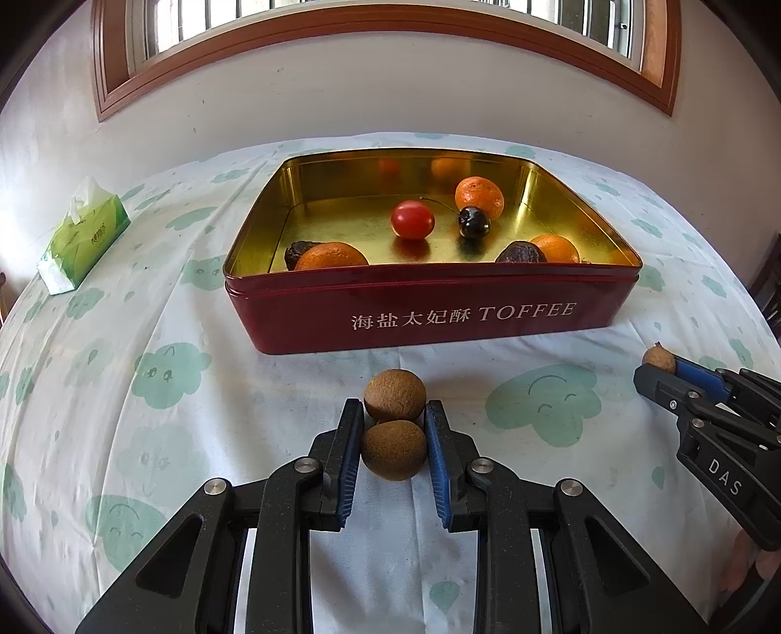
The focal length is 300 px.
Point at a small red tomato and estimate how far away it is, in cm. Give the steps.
Position in the image: (410, 216)
Edges: (390, 219), (434, 219)
Span in pixels = 434 − 390 = 44 px
Real span ≈ 3.2 cm
Distance = focal length × real span / span in pixels = 300 × 3.2 / 44 = 21.8 cm
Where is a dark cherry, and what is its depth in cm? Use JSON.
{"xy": [473, 221], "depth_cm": 20.6}
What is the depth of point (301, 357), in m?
0.149
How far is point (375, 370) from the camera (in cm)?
14.6
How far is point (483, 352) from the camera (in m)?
0.153
